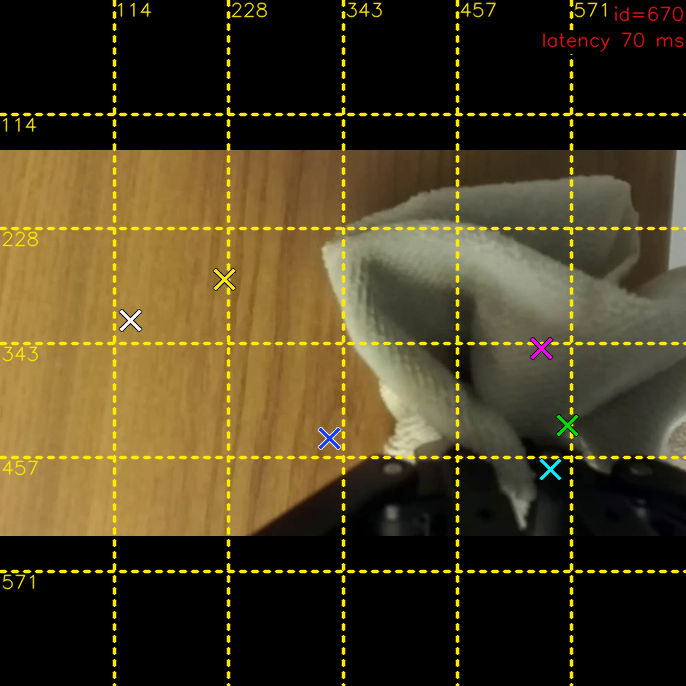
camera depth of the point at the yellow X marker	7.1 in
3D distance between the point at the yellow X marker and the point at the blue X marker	2.5 in
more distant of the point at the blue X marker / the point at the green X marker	The point at the blue X marker
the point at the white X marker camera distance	7.2 in
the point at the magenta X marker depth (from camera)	5.1 in
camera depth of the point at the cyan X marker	4.7 in
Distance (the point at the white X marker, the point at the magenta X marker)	5.2 in
